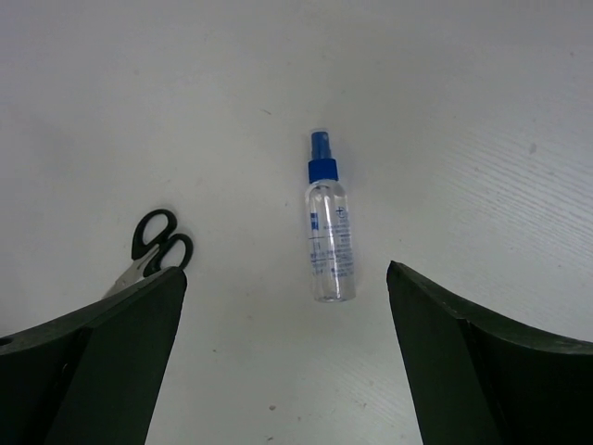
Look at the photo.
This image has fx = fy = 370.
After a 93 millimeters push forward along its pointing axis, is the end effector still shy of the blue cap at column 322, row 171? yes
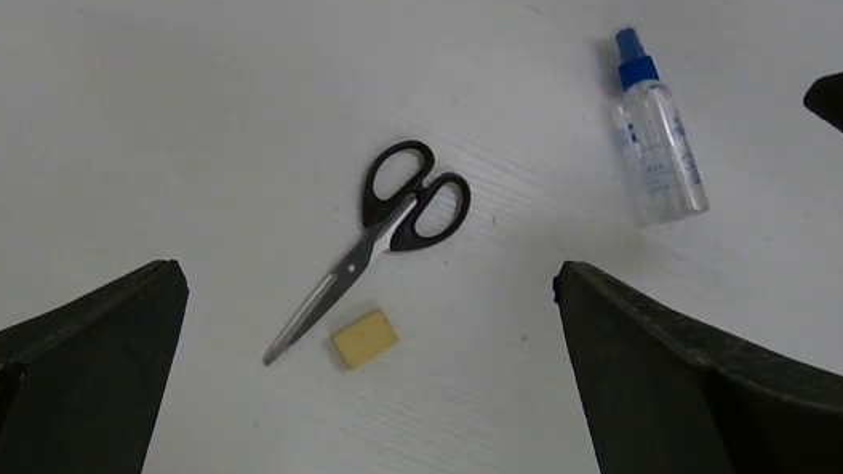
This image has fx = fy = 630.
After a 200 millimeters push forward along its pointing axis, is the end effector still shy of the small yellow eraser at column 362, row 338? no
